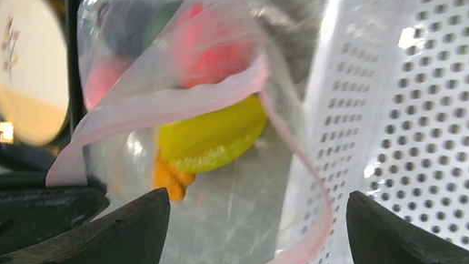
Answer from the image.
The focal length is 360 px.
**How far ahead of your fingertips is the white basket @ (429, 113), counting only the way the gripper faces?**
roughly 0.110 m

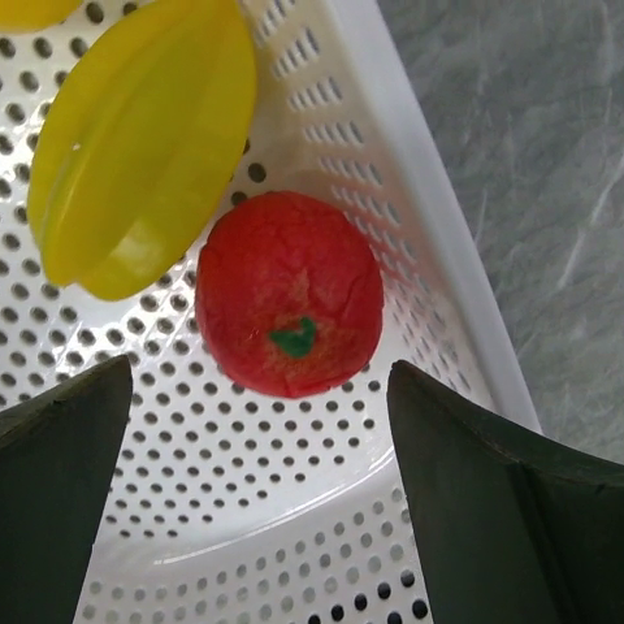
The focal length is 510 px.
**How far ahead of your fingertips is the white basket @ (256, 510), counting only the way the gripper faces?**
roughly 0.006 m

